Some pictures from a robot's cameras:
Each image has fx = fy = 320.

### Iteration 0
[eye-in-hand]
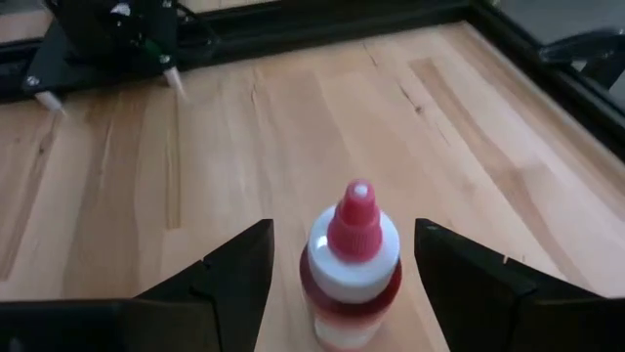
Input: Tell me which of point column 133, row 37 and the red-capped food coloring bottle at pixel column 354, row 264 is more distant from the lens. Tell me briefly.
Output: Point column 133, row 37 is farther.
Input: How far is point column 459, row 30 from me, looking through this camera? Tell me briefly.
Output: Point column 459, row 30 sits about 33.7 centimetres away.
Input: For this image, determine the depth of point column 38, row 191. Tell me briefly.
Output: Point column 38, row 191 sits about 22.4 centimetres away.
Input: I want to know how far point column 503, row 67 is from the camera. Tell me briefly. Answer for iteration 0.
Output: Close to 29.6 centimetres.
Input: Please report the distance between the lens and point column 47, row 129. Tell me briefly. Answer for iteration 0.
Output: About 26.3 centimetres.

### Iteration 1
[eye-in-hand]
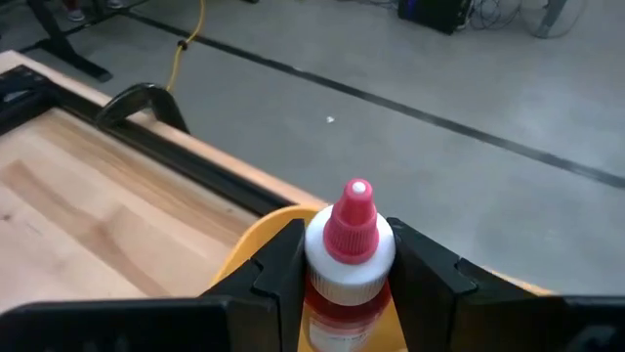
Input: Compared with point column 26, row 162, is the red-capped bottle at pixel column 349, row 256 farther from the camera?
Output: no
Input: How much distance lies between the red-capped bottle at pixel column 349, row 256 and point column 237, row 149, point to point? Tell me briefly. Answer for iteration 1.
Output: Roughly 146.2 centimetres.
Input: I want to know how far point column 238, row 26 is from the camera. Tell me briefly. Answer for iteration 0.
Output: I'd say 33.0 centimetres.
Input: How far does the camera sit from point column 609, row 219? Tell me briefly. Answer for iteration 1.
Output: Looks like 123.5 centimetres.
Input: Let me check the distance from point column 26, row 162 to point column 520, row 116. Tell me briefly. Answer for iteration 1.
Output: Roughly 189.7 centimetres.
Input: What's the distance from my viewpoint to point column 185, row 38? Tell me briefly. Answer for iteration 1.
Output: I'd say 216.3 centimetres.
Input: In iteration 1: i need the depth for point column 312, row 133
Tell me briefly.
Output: It's roughly 155.1 centimetres from the lens.
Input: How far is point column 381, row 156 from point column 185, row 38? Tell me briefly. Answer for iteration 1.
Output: That's roughly 163.9 centimetres.
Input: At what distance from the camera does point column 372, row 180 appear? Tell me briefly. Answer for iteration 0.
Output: About 22.1 centimetres.
